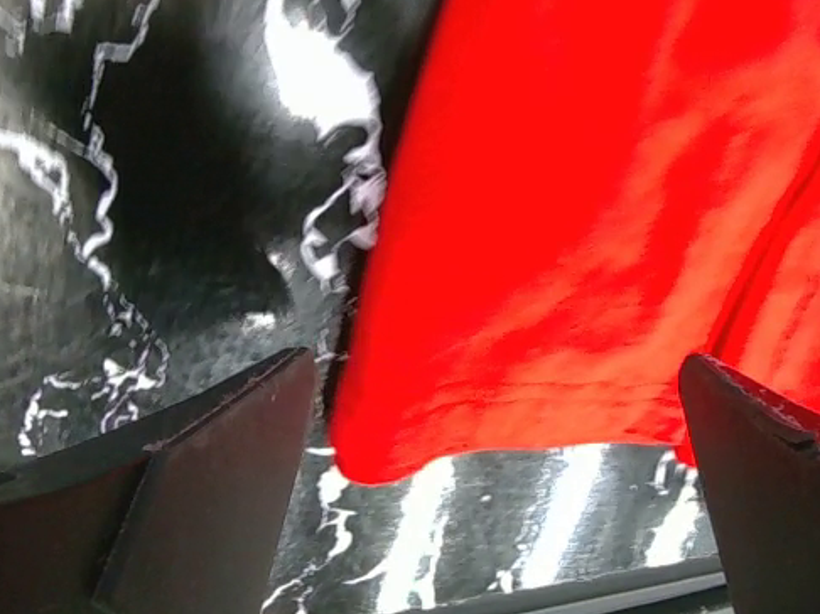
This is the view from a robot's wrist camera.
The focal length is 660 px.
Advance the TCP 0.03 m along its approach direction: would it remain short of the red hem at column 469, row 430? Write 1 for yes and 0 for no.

0

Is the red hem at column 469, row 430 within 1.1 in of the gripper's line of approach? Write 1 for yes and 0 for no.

0

